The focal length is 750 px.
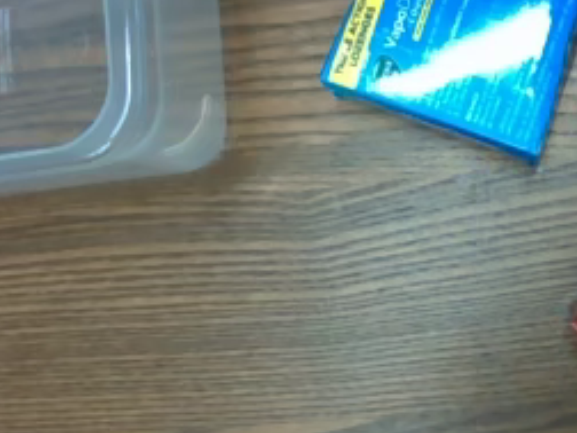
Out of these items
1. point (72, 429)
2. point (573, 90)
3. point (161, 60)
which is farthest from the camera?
point (72, 429)

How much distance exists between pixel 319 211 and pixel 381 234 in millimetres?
26

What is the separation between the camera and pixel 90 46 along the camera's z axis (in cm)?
32.5

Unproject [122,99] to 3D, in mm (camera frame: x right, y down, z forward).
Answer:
(-43, -31, 212)

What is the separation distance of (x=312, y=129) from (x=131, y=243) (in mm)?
88

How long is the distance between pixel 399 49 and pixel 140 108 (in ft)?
0.304

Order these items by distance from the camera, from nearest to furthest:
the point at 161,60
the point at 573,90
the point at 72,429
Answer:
the point at 161,60 < the point at 573,90 < the point at 72,429

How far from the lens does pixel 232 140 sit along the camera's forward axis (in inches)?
12.04

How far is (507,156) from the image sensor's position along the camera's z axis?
27.4 cm

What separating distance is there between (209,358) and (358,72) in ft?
0.419

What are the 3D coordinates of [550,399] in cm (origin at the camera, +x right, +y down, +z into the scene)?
(9.8, 6.8, 26.4)

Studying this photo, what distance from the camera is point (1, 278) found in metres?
0.332

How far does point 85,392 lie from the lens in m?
0.319

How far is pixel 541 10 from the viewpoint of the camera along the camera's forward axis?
24.3 centimetres

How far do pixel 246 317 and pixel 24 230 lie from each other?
0.339 ft

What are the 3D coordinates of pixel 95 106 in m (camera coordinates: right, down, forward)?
(-0.077, -0.044, 0.323)

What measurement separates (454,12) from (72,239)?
0.179 metres

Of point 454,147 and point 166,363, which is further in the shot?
point 166,363

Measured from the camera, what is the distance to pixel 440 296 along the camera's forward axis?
10.95 inches

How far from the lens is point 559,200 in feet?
0.877

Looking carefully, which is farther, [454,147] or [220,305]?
[220,305]

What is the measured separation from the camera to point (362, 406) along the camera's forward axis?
28.4 centimetres

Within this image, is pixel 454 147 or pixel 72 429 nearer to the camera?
pixel 454 147
